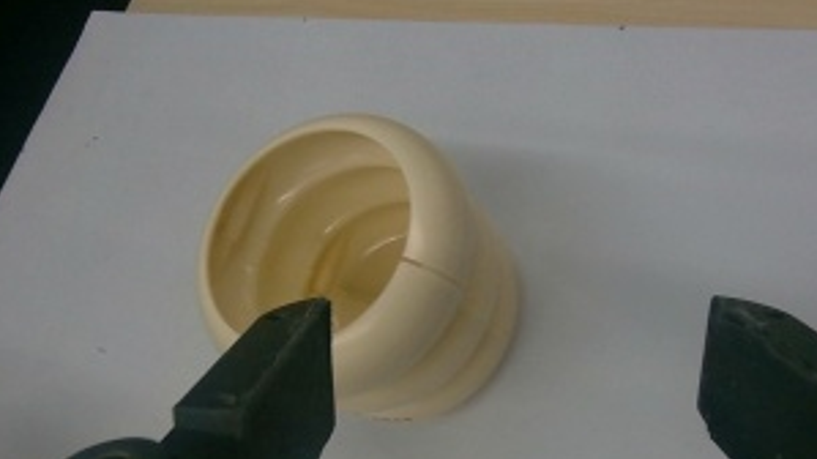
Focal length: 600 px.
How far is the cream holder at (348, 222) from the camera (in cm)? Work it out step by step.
Real size ≈ 12.3 cm
Edges: (224, 191), (509, 336)
Apparent size = √((509 − 224)² + (336 − 191)²) = 320 px
Distance = focal length × real size ÷ apparent size = 600 × 12.3 ÷ 320 = 23.1 cm
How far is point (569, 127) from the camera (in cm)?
29.0
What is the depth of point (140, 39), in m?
0.419
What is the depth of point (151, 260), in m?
0.349
